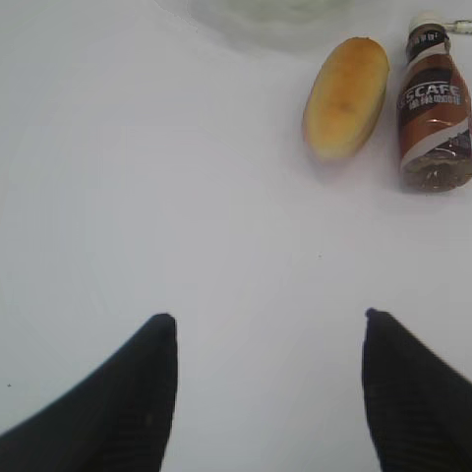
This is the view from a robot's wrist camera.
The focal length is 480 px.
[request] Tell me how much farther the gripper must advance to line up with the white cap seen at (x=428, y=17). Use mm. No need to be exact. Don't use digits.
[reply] three hundred sixty-four millimetres
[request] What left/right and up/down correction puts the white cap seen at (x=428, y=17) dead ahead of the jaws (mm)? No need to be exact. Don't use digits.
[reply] right: one hundred forty-two millimetres; up: eighty-five millimetres
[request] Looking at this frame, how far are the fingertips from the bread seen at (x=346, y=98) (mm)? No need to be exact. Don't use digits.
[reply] two hundred eighty-three millimetres
